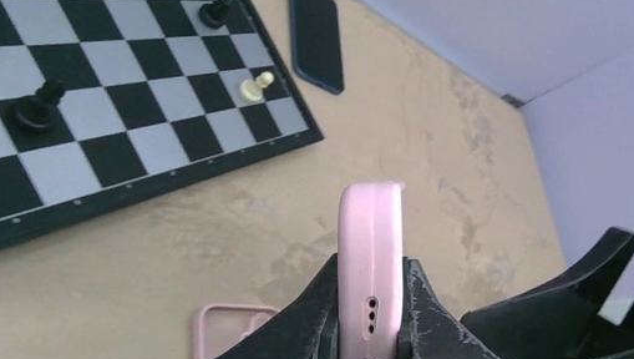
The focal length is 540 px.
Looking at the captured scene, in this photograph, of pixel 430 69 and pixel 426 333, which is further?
pixel 430 69

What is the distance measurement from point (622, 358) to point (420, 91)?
1.954 feet

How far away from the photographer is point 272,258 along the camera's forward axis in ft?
1.52

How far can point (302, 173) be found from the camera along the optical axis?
1.739ft

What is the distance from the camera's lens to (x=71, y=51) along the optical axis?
401 mm

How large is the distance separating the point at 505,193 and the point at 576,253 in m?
0.19

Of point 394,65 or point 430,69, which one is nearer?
point 394,65

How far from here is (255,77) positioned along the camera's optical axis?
515mm

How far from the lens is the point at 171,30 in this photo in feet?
1.54

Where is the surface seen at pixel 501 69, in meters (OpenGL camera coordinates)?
(0.335, 0.201, -0.936)

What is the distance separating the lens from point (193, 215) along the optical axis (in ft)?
1.42

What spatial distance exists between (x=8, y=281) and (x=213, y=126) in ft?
0.59

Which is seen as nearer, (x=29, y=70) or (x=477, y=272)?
(x=29, y=70)

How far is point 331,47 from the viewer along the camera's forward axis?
0.64 m

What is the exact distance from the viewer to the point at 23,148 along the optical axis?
353mm

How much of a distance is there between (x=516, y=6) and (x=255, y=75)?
0.49 meters

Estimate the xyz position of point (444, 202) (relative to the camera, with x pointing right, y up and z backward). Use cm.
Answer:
(16.5, -3.0, -67.9)

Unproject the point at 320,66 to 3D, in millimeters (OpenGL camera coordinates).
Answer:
(6, 128, -614)

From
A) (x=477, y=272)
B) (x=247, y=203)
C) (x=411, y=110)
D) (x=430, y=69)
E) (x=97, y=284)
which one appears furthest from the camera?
(x=430, y=69)

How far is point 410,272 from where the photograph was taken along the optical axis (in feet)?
0.41

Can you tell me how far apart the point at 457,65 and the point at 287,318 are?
869mm

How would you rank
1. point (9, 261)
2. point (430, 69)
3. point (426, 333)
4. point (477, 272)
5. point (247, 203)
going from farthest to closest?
point (430, 69)
point (477, 272)
point (247, 203)
point (9, 261)
point (426, 333)

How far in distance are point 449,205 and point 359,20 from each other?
0.28 meters
